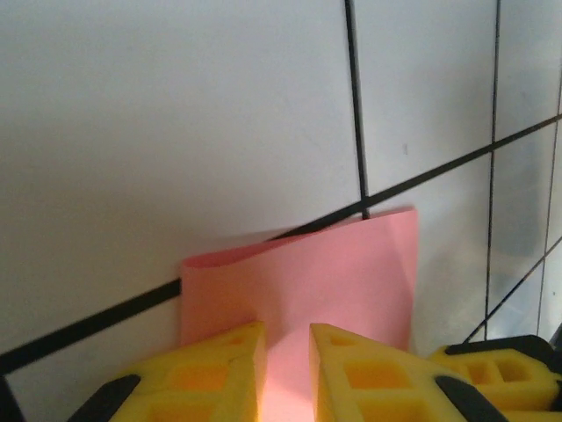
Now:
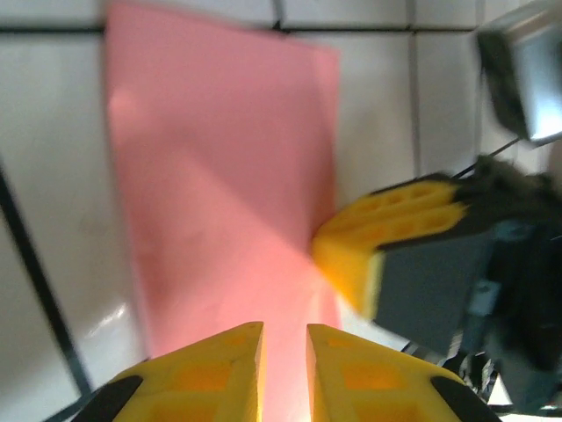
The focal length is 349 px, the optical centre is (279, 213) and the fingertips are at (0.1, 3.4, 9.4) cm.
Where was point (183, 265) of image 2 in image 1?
out of view
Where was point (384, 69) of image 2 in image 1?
[459, 200]
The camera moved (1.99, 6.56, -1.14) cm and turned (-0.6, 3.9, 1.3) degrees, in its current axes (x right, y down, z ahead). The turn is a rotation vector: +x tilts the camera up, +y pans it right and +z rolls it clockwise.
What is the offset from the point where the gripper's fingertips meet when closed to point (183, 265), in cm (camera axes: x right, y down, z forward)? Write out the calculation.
Match in image 1: out of view, so can't triangulate
Estimated depth ≈ 11.9 cm
Right of the camera = (x - centre x) · depth / focal length = (183 - 279) · 11.9 / 349 = -3.3 cm
Down from the camera = (y - centre y) · depth / focal length = (265 - 213) · 11.9 / 349 = 1.8 cm
From the fingertips = (right, down, depth) - fingertips = (-3.3, 1.8, 11.9) - (0.1, 3.4, 9.4) = (-3.4, -1.6, 2.5) cm
Between the fingers? no
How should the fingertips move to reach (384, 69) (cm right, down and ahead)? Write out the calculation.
Match in image 1: (459, 200)
Lens distortion: small
With the camera's turn undone = (459, 200) rotated by (0.6, -3.9, -1.3) degrees = (430, 193)
Shift in y = 193 - 69 = 124 px
Pixels from centre = 193 - 213 = -20 px
Depth = (focal length · move down - pixels from centre · move ahead) / shift = (349 · 6.56 - (-20) · (-1.14)) / 124 = (2289.44 - 22.8) / 124 = 2266.64 / 124 = 18.3 cm
Right of the camera = (x - centre x) · depth / focal length = (384 - 279) · 18.3 / 349 = 5.5 cm
Down from the camera = (y - centre y) · depth / focal length = (69 - 213) · 18.3 / 349 = -7.6 cm
From the fingertips = (right, down, depth) - fingertips = (5.5, -7.6, 18.3) - (0.1, 3.4, 9.4) = (5.4, -11.0, 8.9) cm
Between the fingers? no
